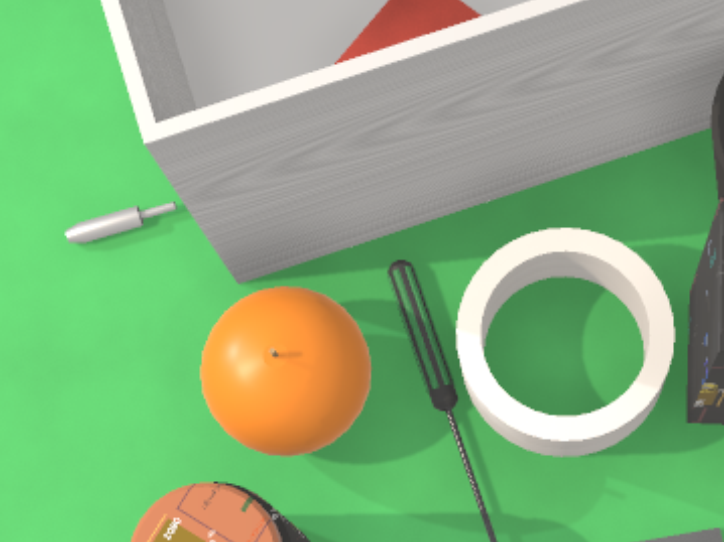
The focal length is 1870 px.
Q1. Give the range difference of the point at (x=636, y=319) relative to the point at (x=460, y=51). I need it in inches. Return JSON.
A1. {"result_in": 7.0}

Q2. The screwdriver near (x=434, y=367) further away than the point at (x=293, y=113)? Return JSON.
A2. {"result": true}

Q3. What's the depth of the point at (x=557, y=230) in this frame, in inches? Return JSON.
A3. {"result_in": 33.5}

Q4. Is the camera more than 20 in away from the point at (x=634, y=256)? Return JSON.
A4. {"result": true}

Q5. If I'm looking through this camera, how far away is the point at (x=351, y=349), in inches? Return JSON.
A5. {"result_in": 32.9}

